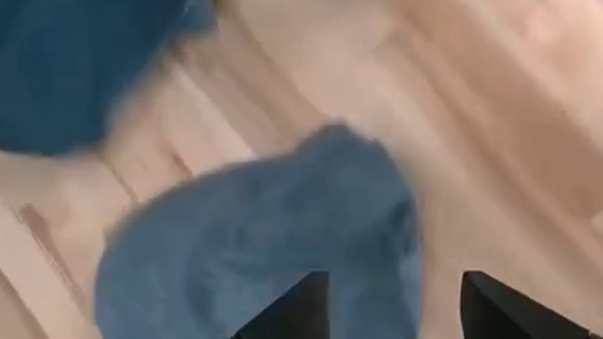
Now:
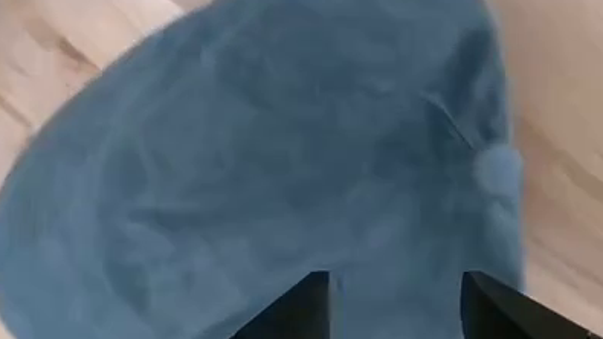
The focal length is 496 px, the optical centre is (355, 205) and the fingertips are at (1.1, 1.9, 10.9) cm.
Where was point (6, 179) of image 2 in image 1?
[119, 229]
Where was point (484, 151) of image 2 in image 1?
[406, 257]
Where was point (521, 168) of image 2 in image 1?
[422, 270]
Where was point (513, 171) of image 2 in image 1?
[418, 271]
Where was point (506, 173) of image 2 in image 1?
[414, 271]
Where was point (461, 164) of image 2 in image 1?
[392, 261]
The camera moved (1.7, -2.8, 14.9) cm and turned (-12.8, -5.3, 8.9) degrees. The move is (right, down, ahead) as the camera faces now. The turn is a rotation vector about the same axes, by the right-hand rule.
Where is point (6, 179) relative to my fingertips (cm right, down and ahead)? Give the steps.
In image 1: (119, 229)
Lens distortion: small
Corrected for the turn = (119, 229) rotated by (12.8, 5.3, -8.9) degrees = (170, 151)
Disparity in x = 170 − 6 = 164 px
Pixels from centre = 170 − 355 = -185 px
Depth = (focal length × move right − pixels from centre × move ahead) ÷ disparity = (496 × 1.7 − (-185) × 14.9) ÷ 164 = (843.2 − (-2756.5)) ÷ 164 = 3599.7 ÷ 164 = 21.9 cm
Right of the camera ≈ -15.6 cm
Down from the camera ≈ -1.2 cm
Offset = (right, down, depth) − fingertips = (-15.6, -1.2, 21.9) − (1.1, 1.9, 10.9) = (-16.7, -3.1, 11.0) cm
Would closing now pinch that exact spot? no
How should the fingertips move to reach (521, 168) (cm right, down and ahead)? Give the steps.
In image 1: (422, 270)
Lens distortion: small
Corrected for the turn = (422, 270) rotated by (12.8, 5.3, -8.9) degrees = (470, 144)
Disparity in x = 470 − 521 = -51 px
Pixels from centre = 470 − 355 = 115 px
Depth = (focal length × move right − pixels from centre × move ahead) ÷ disparity = (496 × 1.7 − 115 × 14.9) ÷ (-51) = (843.2 − 1713.5) ÷ (-51) = -870.3 ÷ (-51) = 17.1 cm
Right of the camera = (x − centre x) × depth ÷ focal length = (521 − 355) × 17.1 ÷ 496 = 5.7 cm
Down from the camera = (y − centre y) × depth ÷ focal length = (168 − 205) × 17.1 ÷ 496 = -1.3 cm
Offset = (right, down, depth) − fingertips = (5.7, -1.3, 17.1) − (1.1, 1.9, 10.9) = (4.6, -3.2, 6.2) cm
Would closing now pinch that exact spot? no
